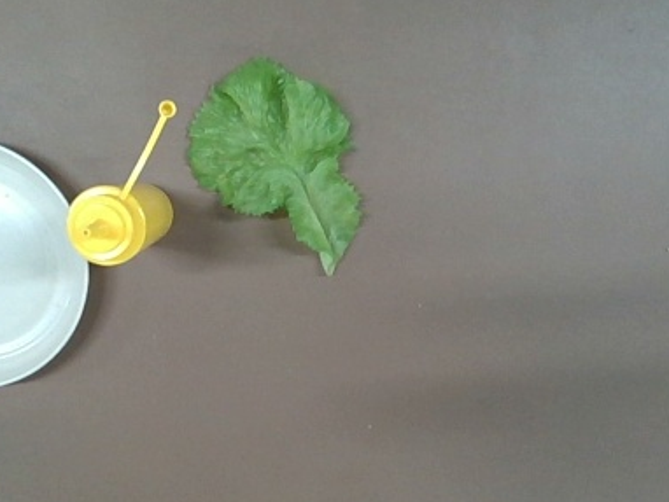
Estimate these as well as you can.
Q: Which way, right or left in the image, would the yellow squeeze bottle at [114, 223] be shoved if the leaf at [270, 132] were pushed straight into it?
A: Left
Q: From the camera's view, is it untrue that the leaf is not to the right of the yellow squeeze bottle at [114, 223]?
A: Yes
